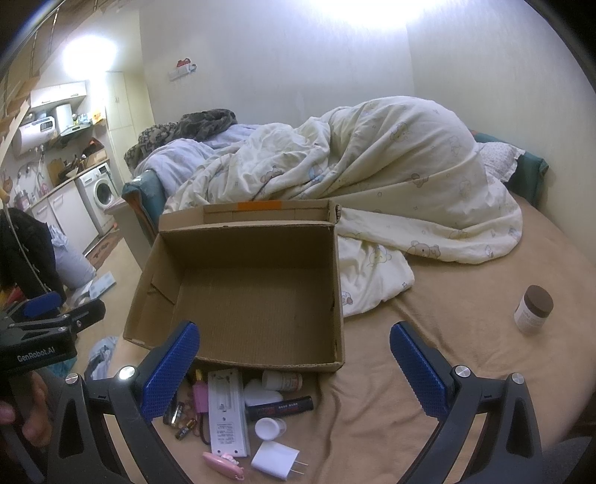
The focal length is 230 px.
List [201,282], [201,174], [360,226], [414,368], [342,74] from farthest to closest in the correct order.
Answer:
[342,74] > [201,174] > [360,226] > [201,282] > [414,368]

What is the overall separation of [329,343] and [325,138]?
0.509m

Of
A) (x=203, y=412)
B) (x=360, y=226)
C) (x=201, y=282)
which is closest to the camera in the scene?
(x=203, y=412)

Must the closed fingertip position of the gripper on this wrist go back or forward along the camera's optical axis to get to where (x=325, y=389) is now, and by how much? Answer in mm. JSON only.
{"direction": "forward", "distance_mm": 131}

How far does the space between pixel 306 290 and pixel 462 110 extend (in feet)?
6.186

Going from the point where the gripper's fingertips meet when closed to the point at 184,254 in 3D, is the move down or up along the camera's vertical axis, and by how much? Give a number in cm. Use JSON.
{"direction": "up", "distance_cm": 4.4}

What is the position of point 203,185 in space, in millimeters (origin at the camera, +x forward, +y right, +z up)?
(529, -235, 184)

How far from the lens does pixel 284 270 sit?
39.4 centimetres

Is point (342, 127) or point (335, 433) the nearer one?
point (335, 433)

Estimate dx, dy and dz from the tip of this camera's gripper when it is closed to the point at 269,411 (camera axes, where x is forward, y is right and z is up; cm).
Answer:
(9.9, -3.4, -14.7)

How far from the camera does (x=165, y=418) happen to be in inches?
8.82

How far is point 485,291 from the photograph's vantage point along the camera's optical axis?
1.051 feet

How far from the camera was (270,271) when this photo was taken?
395 mm

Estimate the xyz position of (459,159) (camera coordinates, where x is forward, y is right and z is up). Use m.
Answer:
(0.388, 0.370, 0.224)

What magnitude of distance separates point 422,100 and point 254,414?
0.711m

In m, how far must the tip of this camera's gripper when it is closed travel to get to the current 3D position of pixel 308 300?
0.232

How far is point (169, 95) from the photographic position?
124.9cm

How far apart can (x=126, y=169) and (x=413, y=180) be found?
11.280 ft

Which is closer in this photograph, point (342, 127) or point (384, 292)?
point (384, 292)

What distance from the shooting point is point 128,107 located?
83.70 inches

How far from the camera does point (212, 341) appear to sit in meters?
0.329

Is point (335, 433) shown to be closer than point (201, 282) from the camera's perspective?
Yes

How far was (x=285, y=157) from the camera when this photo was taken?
52.0 centimetres

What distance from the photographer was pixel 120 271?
1.387 meters

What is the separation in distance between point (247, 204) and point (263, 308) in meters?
0.248

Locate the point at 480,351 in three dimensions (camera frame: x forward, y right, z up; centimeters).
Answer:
(24.0, 27.6, -14.0)

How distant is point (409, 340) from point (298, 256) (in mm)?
288
